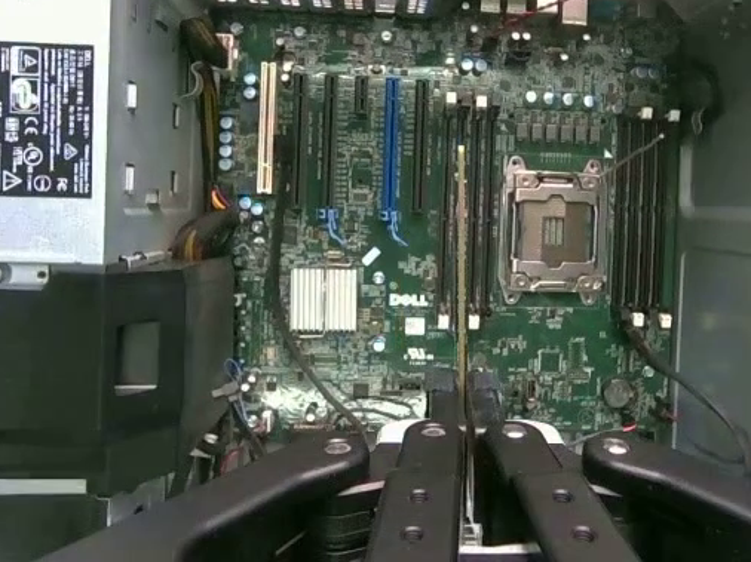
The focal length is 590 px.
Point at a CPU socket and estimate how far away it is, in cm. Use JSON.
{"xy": [554, 221], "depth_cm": 41.0}
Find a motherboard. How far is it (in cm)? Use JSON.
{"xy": [478, 162], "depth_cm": 40.5}
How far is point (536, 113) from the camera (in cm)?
41.0
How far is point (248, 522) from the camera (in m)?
0.083
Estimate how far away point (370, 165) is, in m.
0.400
